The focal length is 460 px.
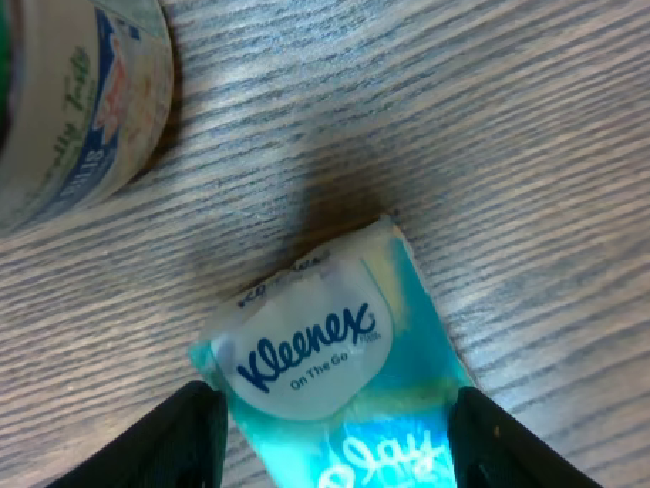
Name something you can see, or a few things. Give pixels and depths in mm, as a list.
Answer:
- green-lidded cylindrical can (6, 103): 53 mm
- brown wooden table (589, 157): 112 mm
- tissue pack (333, 372): 94 mm

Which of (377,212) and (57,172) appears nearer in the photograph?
(57,172)

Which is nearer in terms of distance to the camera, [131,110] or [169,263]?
[131,110]

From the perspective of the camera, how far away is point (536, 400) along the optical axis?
0.129 m

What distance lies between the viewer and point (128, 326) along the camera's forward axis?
0.123 m

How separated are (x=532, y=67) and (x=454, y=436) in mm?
85

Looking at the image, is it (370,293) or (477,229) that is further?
(477,229)

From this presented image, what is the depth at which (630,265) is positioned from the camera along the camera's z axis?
11.9 cm

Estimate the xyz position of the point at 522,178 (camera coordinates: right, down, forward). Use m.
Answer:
(0.049, -0.016, 0.114)

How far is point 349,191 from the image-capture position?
115mm

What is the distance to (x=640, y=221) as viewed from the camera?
11.6cm

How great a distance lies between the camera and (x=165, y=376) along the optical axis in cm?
12.7

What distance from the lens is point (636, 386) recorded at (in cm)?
12.8

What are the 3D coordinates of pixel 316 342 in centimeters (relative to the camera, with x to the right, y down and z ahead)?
(-0.2, 2.0, 9.3)

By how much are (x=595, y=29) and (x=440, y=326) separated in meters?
0.078

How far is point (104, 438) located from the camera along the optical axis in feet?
0.432

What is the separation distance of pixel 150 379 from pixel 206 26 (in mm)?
92

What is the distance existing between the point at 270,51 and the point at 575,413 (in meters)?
0.127
